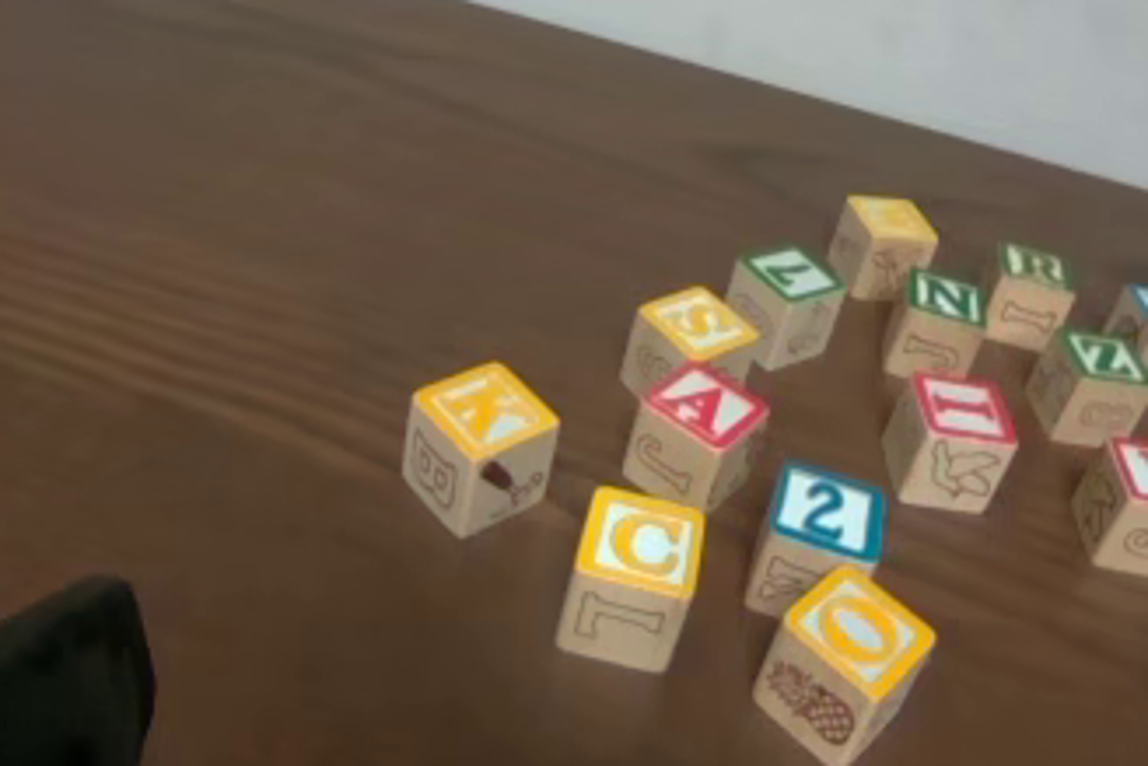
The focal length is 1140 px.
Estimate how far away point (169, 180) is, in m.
0.418
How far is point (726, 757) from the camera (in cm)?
27.1
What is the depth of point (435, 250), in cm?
42.0
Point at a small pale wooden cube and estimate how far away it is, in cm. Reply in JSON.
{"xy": [1142, 501], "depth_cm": 34.3}
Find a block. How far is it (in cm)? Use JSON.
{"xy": [845, 659], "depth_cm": 26.7}
